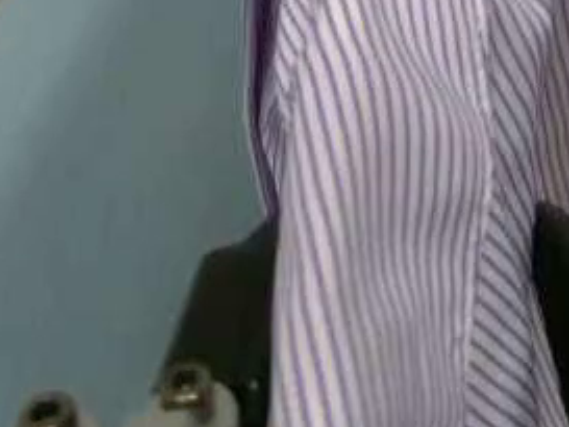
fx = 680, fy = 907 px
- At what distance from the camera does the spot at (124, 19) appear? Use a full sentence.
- The spot at (124, 19) appears at a camera distance of 63.4 centimetres.
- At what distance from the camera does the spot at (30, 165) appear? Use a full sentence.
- The spot at (30, 165) appears at a camera distance of 54.9 centimetres.
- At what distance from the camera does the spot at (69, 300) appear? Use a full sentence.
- The spot at (69, 300) appears at a camera distance of 55.7 centimetres.
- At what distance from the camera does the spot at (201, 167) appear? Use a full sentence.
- The spot at (201, 167) appears at a camera distance of 68.6 centimetres.
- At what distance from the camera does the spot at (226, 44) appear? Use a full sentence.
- The spot at (226, 44) appears at a camera distance of 72.4 centimetres.
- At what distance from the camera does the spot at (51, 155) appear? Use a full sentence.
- The spot at (51, 155) appears at a camera distance of 56.0 centimetres.
